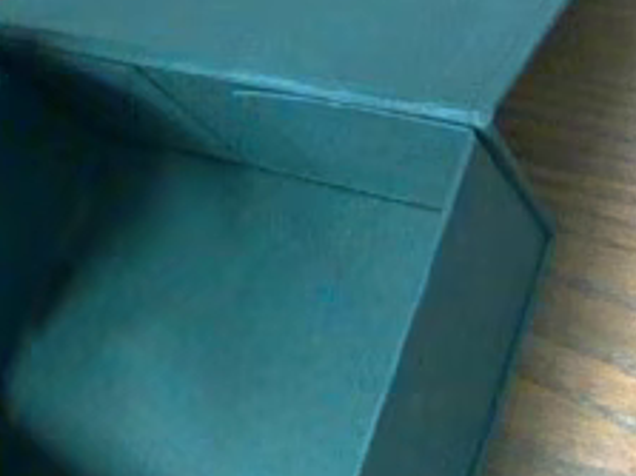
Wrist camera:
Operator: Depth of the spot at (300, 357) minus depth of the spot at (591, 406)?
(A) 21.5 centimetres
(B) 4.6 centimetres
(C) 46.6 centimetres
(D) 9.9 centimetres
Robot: B
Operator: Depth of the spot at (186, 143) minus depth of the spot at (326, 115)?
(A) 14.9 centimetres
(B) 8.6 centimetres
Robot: B
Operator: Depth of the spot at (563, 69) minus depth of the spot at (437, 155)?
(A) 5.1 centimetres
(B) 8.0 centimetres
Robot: A
